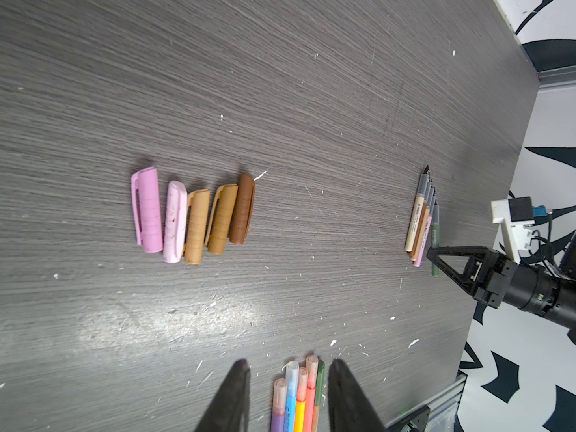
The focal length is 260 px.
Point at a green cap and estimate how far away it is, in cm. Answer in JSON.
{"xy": [321, 367], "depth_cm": 34.0}
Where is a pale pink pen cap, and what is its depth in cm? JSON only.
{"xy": [281, 386], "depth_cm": 30.5}
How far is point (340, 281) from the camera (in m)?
0.343
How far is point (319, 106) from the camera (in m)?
0.268
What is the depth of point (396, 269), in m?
0.414
